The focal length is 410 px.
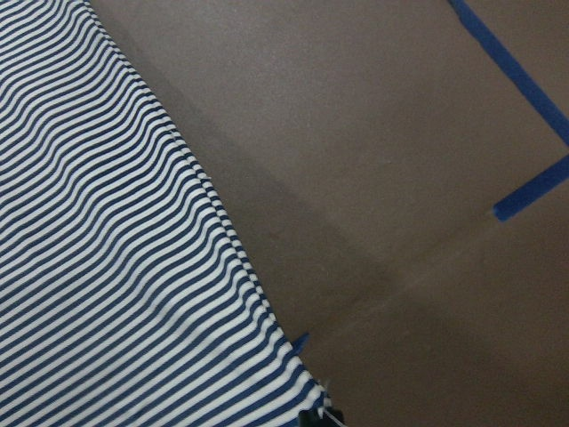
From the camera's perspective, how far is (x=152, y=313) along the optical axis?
0.654 ft

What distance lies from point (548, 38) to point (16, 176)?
329mm

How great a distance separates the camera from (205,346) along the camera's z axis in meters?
0.186

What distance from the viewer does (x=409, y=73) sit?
0.248 metres

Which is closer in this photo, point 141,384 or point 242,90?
point 141,384

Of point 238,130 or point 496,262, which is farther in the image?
point 238,130

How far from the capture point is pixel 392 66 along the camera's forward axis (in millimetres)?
250

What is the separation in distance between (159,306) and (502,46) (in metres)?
0.244

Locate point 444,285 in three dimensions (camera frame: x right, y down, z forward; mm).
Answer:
(86, 39, 221)

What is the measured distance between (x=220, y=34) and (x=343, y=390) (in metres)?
0.227

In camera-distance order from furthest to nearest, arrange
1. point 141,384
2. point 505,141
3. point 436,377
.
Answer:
point 505,141 > point 436,377 > point 141,384

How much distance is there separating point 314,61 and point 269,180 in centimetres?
8.0

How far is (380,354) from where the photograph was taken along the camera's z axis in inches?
8.59

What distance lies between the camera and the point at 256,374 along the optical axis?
0.576 feet

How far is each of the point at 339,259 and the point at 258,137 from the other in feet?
0.289

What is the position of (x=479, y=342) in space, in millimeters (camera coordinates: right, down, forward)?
(101, 68, 214)

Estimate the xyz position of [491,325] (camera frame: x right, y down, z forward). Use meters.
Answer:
(0.107, 0.059, 0.215)

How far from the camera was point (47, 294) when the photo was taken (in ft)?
0.732

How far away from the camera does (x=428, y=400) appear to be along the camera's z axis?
21.1 centimetres

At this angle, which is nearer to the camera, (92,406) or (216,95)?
(92,406)

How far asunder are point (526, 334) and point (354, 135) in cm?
14.1

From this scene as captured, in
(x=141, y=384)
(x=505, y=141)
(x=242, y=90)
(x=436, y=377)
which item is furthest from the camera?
(x=242, y=90)

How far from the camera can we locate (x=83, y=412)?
0.640 ft
